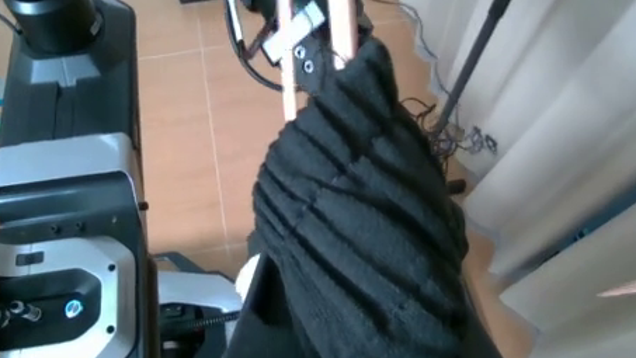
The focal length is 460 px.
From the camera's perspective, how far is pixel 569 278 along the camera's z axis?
3.336 ft

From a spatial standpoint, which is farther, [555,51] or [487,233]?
[487,233]

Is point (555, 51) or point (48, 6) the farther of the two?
point (555, 51)

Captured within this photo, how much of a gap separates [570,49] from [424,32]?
2.542 ft

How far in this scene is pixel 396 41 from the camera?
1.753m

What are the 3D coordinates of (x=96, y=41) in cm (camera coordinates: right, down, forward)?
(-26.2, -16.3, 53.4)

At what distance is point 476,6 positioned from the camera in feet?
4.098

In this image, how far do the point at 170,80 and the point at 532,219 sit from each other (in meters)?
1.279

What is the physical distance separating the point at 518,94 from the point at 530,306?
56.5cm

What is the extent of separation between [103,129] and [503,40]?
3.180ft

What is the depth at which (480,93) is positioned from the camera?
4.212 ft

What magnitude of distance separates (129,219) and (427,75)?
1408 mm

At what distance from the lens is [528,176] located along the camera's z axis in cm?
113.6

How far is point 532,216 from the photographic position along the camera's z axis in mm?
1129

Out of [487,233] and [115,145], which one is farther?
[487,233]

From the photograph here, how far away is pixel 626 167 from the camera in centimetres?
79.3

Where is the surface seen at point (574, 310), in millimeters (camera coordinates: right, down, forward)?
(603, 310, 1056)

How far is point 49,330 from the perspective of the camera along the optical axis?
40.7 cm

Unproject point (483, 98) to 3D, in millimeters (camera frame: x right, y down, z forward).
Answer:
(458, -220, 1276)

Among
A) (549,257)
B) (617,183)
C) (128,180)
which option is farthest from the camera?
(549,257)

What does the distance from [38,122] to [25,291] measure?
18.6 centimetres

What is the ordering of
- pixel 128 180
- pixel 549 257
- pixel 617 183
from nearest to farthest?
pixel 128 180, pixel 617 183, pixel 549 257

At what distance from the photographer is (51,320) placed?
1.354 feet
